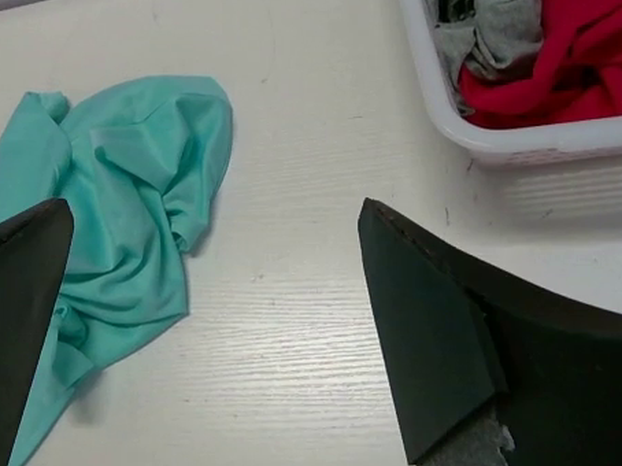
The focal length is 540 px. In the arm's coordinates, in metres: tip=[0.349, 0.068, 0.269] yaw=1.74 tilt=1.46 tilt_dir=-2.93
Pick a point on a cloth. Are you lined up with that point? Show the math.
Cloth: at (134, 158)
Spot straight below the gripper: (343, 374)
Error right in the picture ≈ -0.145 m
Error up in the picture ≈ 0.163 m
Picture right, in the arm's axes = (cos(yaw), sin(yaw)) = (cos(1.74), sin(1.74)) = (-0.168, 0.986)
Picture up, in the arm's axes = (-sin(yaw), cos(yaw)) = (-0.986, -0.168)
Move = error right × picture right + error up × picture up = -0.145 × (-0.168, 0.986) + 0.163 × (-0.986, -0.168) = (-0.136, -0.170) m
Target = tip + move = (0.349, 0.068) + (-0.136, -0.170) = (0.213, -0.102) m
Length of the move = √((-0.136)² + (-0.170)²) = 0.218 m
Lined up (within 0.02 m)? 0.218 ≥ 0.02, so no
